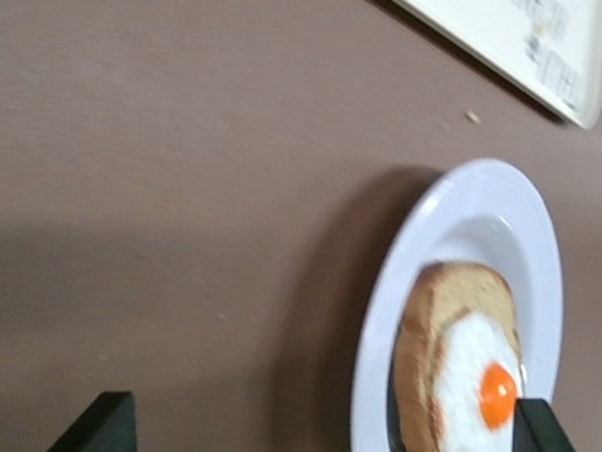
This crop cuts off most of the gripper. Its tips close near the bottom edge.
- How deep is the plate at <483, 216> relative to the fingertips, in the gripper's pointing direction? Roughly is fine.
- Approximately 197 millimetres.
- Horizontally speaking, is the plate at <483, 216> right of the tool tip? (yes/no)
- yes
